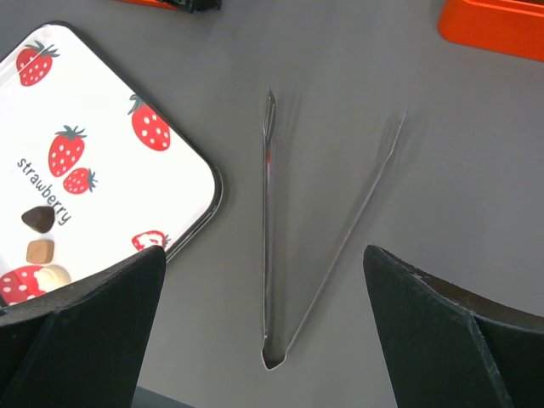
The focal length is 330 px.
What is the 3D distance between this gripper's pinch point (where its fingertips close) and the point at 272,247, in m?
0.185

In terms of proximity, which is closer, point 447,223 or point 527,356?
point 527,356

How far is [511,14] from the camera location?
299 mm

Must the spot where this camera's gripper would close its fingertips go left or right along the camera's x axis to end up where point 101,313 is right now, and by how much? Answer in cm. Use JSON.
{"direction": "left", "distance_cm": 4.4}

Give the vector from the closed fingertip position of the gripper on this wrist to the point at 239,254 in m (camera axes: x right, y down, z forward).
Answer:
(-0.029, 0.028, 0.187)

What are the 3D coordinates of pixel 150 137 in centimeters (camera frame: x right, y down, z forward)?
(-13.9, -7.9, 37.9)

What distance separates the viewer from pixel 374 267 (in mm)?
137

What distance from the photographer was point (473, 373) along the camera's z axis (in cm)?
7.1

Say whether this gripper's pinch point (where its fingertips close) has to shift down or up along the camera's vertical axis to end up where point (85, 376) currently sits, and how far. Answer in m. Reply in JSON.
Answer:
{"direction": "down", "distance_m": 0.023}

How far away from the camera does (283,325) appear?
0.316m

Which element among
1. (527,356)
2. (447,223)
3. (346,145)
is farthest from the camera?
(346,145)

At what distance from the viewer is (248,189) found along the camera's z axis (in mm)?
350

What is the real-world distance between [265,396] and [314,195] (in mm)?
195

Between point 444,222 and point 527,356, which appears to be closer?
point 527,356

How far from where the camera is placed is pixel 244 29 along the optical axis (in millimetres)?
395

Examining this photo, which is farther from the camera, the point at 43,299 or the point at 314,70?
the point at 314,70

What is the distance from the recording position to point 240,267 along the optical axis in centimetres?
33.4

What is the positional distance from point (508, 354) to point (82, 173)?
423 millimetres

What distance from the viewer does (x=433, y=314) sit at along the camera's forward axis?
0.290ft

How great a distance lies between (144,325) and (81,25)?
18.43 inches

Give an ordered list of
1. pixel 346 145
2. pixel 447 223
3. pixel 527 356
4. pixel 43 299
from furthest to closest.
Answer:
pixel 346 145 → pixel 447 223 → pixel 43 299 → pixel 527 356

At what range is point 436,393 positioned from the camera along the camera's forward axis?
86mm

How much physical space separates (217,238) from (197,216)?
0.100 feet

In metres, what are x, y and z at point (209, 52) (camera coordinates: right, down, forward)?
(-0.074, -0.184, 0.395)

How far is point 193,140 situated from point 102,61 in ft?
0.535

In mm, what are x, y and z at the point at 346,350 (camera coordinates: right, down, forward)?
(68, 131, 303)

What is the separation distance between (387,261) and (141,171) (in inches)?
12.52
